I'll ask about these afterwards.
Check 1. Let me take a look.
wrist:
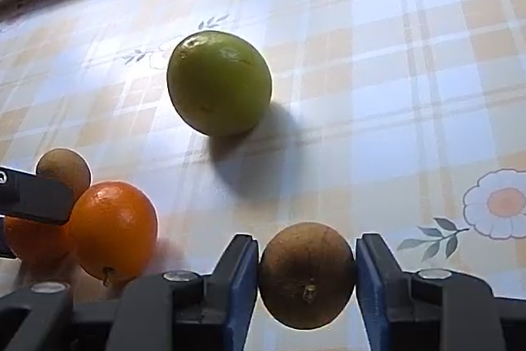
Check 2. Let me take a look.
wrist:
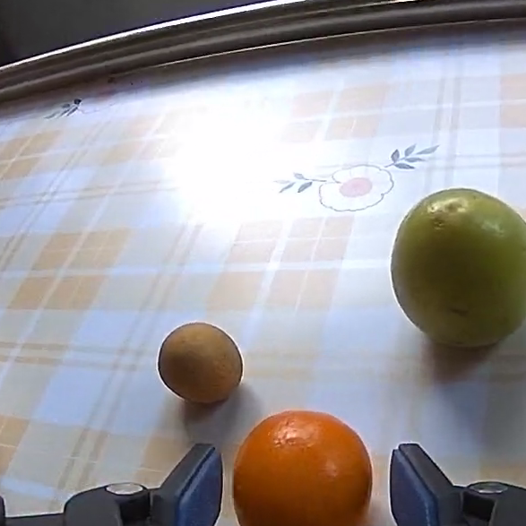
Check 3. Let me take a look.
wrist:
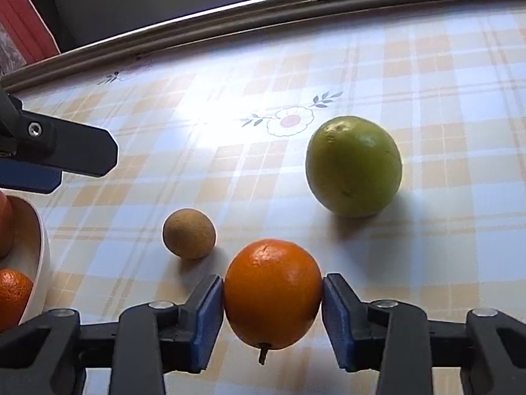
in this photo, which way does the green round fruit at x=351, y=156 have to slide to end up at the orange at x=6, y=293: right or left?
Left

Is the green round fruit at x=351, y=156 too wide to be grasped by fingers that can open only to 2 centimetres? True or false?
True

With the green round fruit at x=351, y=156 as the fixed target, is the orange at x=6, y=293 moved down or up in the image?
Up

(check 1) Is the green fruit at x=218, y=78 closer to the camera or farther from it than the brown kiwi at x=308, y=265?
Farther

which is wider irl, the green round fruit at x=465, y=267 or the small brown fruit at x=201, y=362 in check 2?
The green round fruit

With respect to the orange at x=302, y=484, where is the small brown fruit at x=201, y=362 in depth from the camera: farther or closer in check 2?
Farther

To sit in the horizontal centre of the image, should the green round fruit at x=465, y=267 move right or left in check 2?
Left

